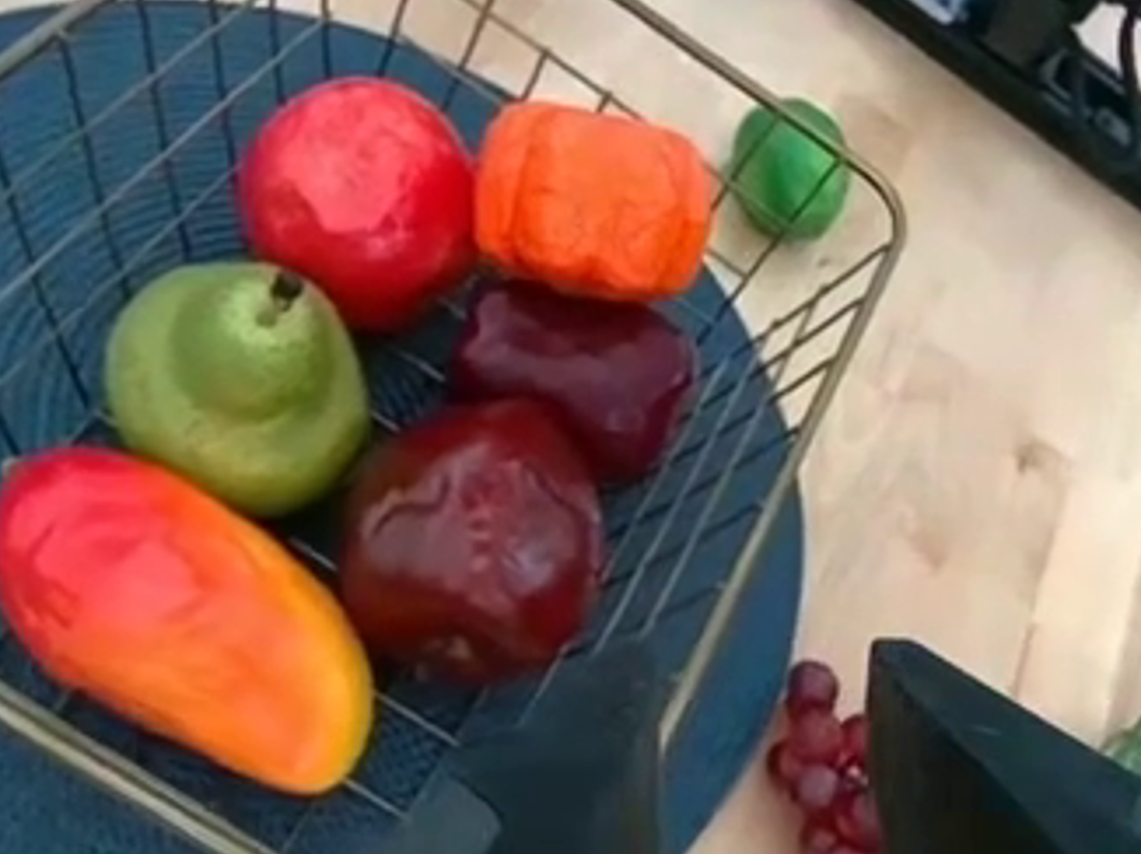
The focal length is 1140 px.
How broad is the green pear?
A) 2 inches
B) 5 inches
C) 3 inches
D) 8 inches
C

